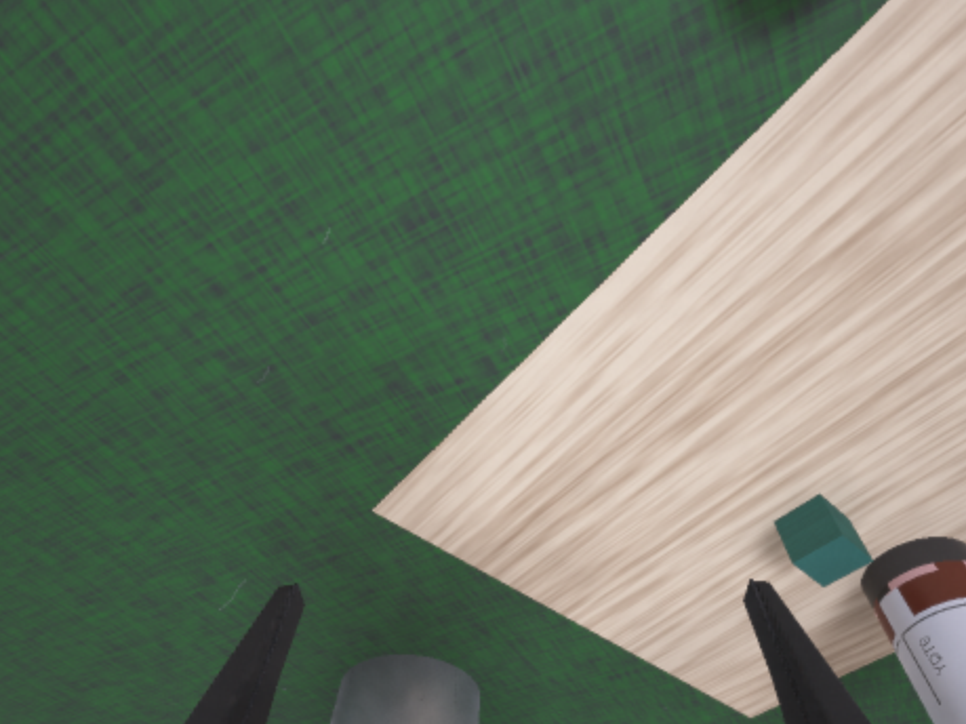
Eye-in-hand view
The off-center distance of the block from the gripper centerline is 5 in to the right.
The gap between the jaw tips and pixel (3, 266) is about 9 in.
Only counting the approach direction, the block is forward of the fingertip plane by 4 in.
